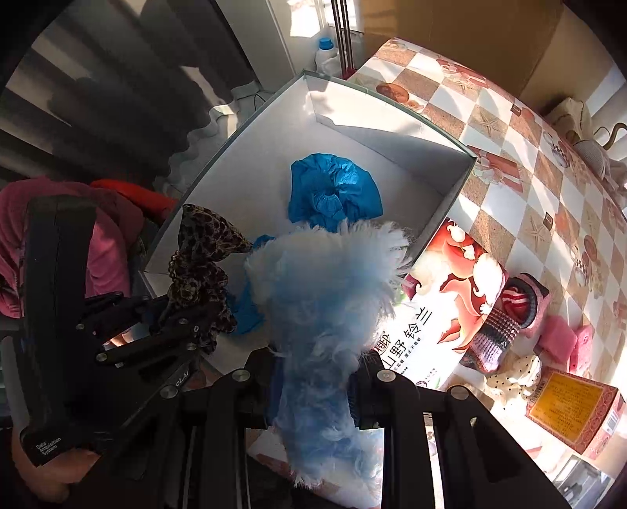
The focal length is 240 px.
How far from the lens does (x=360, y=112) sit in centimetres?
22.5

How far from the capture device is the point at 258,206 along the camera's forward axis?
29.2cm

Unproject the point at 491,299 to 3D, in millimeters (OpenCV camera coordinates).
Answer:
(161, 29, 177)

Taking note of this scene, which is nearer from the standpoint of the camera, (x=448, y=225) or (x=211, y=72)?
(x=448, y=225)

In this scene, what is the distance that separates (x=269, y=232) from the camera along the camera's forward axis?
28.6 centimetres

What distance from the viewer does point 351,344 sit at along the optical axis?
94mm

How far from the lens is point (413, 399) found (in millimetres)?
64

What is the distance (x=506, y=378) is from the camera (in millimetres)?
186

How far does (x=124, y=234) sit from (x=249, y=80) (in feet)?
3.172

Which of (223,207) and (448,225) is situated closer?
(448,225)

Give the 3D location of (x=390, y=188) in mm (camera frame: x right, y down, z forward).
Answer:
(88, -94, 267)

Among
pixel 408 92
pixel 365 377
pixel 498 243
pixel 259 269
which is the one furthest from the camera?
pixel 408 92

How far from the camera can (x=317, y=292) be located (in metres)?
0.100

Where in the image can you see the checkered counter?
[549, 188]

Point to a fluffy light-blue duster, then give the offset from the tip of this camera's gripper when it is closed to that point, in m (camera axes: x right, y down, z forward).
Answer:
(318, 297), offset (0.000, -0.024, -0.030)

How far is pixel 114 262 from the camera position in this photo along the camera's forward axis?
36.0cm

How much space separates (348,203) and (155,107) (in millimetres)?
985

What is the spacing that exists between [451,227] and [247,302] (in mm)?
213

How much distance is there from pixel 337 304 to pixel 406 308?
0.115 metres
